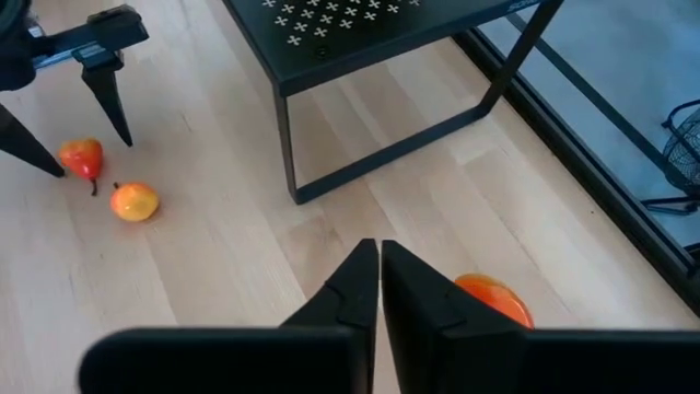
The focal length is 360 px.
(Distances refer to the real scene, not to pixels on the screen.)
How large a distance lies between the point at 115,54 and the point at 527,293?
383mm

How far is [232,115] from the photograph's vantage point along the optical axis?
1.140 ft

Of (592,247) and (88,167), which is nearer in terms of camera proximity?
(88,167)

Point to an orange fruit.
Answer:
[494,298]

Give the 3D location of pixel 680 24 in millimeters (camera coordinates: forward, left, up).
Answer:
(1835, -1727, 885)

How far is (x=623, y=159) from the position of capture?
56.02 inches

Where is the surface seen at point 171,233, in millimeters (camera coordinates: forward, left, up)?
(293, 146, -32)

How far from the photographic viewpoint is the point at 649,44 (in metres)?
1.745

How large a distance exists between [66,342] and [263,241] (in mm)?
154

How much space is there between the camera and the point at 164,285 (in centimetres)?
27.5

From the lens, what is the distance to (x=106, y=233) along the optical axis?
28.7 centimetres

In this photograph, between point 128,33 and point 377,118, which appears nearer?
point 128,33

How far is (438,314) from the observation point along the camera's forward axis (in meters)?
0.063

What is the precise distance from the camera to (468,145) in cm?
36.0

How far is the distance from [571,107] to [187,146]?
5.428 ft

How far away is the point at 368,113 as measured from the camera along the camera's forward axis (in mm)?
365

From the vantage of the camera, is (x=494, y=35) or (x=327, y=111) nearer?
(x=327, y=111)

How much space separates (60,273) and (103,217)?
50mm
